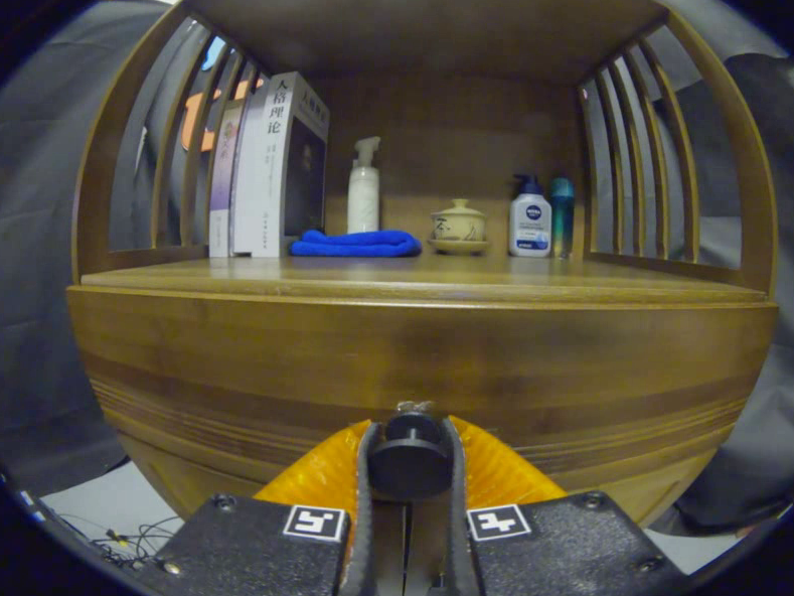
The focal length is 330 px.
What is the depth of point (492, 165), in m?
0.455
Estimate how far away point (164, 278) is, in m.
0.159
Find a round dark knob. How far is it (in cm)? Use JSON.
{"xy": [409, 452], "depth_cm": 10.2}
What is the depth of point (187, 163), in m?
0.272
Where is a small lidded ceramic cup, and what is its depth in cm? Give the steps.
Location: (459, 227)
Edges: (432, 226), (485, 226)
Size in pixels = 485 - 432 = 53 px
Real size ~ 6.9 cm
Depth = focal length * real size / size in pixels = 330 * 6.9 / 53 = 43.0 cm
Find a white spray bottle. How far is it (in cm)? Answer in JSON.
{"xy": [363, 188], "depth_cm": 42.0}
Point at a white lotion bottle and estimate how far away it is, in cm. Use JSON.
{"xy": [529, 218], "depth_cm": 43.5}
